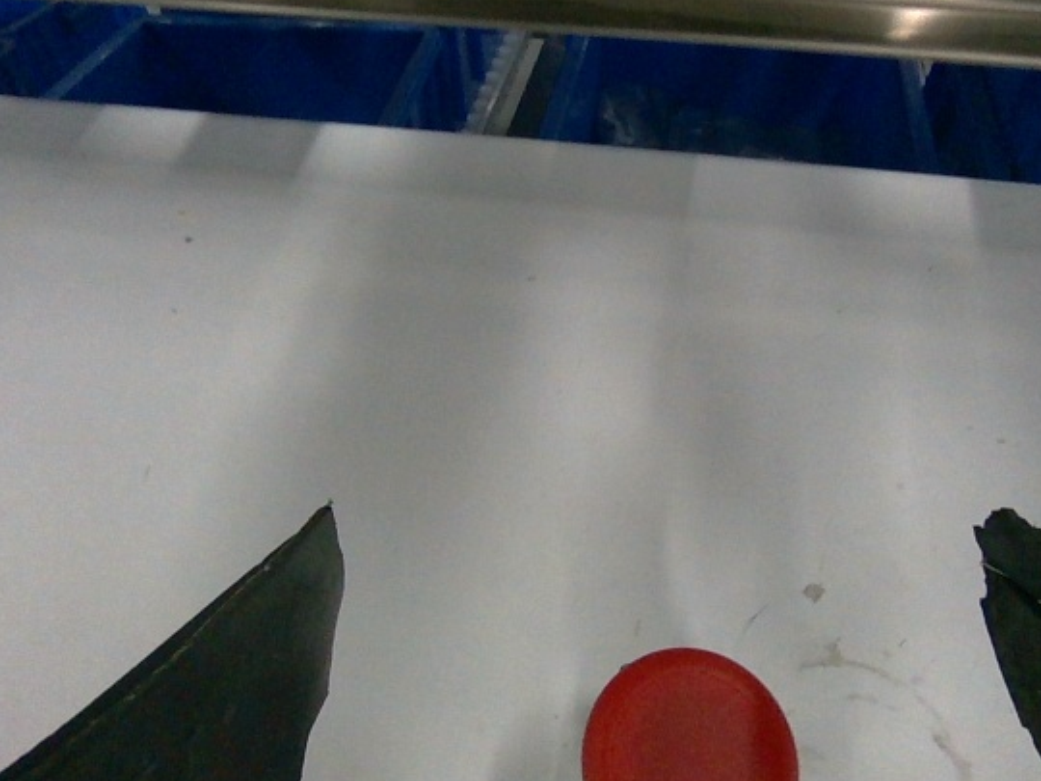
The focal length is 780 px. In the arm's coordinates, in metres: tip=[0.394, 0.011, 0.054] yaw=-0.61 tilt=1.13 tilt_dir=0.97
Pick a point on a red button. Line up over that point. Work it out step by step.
Red button: at (689, 741)
Where the gripper would land: (643, 656)
Gap right in the image ~ 0.007 m
Gap up in the image ~ -0.015 m
Image right, in the arm's axes = (cos(yaw), sin(yaw)) = (cos(-0.61), sin(-0.61)) = (0.820, -0.573)
Image up, in the arm's axes = (-sin(yaw), cos(yaw)) = (0.573, 0.820)
Move = gap right * image right + gap up * image up = 0.007 * (0.820, -0.573) + (-0.015) * (0.573, 0.820) = (-0.003, -0.016) m
New position = tip + move = (0.394, 0.011) + (-0.003, -0.016) = (0.391, -0.005) m
Distance to move = sqrt((-0.003)**2 + (-0.016)**2) = 0.016 m
Lined up before moving (within 0.02 m)? 0.016 < 0.02, so yes
